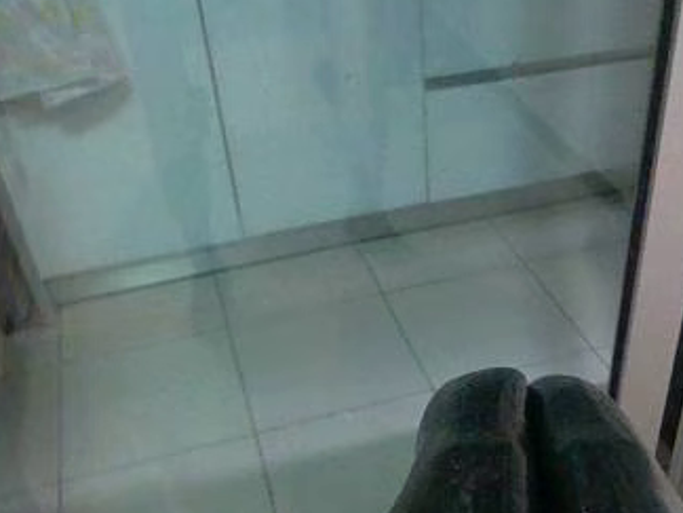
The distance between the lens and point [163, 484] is 0.820 metres.
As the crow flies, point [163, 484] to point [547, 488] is 0.798 metres.
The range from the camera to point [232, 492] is 0.828 metres.
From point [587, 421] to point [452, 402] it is 0.016 metres.
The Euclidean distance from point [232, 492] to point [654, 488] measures 0.800 metres.
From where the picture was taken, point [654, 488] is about 0.067 metres away.
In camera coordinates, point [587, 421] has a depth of 0.076 metres.
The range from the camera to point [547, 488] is 0.069 metres.
